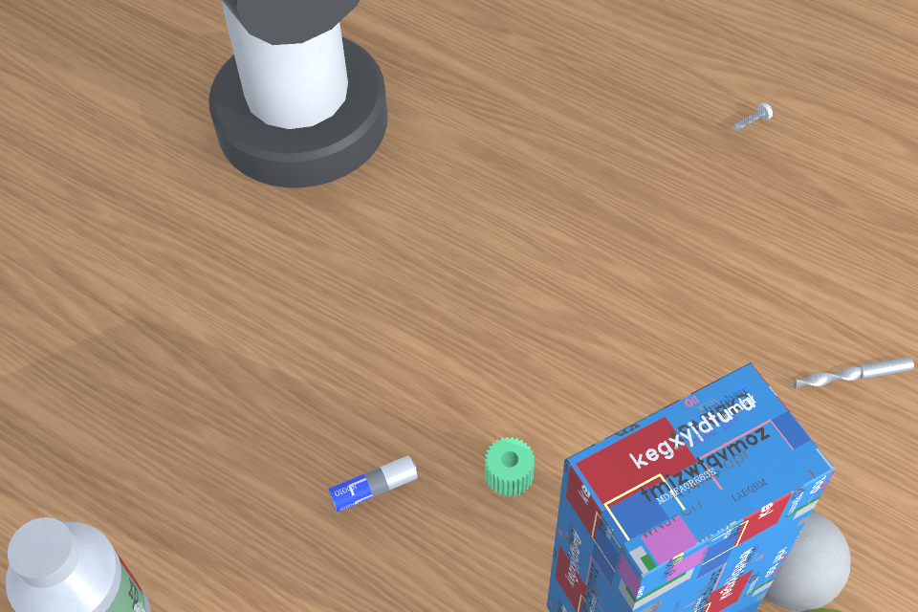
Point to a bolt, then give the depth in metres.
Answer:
(760, 113), 0.845 metres

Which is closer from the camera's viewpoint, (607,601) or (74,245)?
(607,601)

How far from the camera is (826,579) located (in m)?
0.627

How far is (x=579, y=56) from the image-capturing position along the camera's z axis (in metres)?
0.887

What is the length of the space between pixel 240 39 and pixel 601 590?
0.407 metres

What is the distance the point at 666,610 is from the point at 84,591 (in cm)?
27.5

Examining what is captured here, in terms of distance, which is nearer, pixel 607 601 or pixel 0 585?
pixel 607 601

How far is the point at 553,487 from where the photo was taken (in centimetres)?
70.6

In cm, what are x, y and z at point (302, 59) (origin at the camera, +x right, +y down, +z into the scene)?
(-9.7, -15.2, 76.0)

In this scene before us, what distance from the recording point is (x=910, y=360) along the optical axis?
0.737 m

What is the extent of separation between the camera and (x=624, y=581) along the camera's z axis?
20.08 inches

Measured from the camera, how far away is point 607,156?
2.747 feet

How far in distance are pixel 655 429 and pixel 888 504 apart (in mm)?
247

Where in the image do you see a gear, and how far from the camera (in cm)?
[505,459], 70.5 cm

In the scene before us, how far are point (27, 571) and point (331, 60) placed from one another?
0.369 meters

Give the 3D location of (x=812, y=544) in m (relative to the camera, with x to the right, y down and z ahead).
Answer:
(0.181, 0.122, 0.628)

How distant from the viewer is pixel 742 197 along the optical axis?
816 mm

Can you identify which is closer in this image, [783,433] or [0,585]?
[783,433]

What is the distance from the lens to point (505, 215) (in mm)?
812
